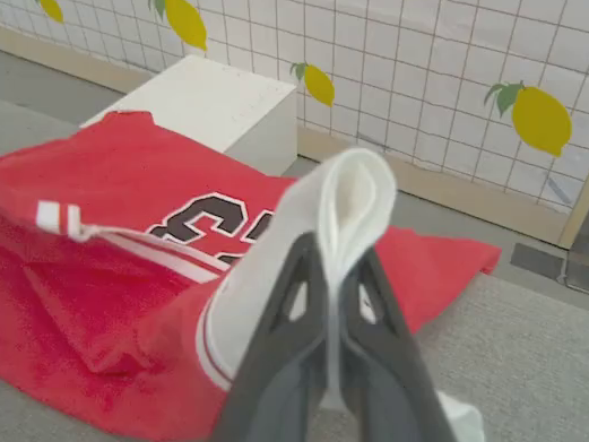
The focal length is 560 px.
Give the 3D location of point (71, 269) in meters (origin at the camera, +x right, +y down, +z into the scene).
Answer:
(-0.107, 0.024, 0.276)

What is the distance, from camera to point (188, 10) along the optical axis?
0.898 metres

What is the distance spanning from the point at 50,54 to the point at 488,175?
0.911 metres

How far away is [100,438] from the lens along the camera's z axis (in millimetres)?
252

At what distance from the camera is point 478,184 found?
2.688ft

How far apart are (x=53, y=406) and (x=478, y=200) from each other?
2.309 feet

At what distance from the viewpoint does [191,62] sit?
94.4 cm

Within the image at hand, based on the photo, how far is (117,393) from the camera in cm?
26.0

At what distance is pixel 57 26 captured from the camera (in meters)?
1.096

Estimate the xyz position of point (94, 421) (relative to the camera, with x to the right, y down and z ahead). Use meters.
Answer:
(-0.088, 0.088, 0.254)

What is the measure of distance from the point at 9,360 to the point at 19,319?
0.019 m

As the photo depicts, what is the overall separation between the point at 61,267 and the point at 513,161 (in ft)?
2.134

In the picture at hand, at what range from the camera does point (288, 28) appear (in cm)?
82.2

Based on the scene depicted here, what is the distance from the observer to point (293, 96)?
88.6 centimetres

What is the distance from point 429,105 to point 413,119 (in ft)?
0.115

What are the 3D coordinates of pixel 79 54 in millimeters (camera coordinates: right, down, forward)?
(-423, -330, 1114)

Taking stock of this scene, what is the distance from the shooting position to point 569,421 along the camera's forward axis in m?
0.265
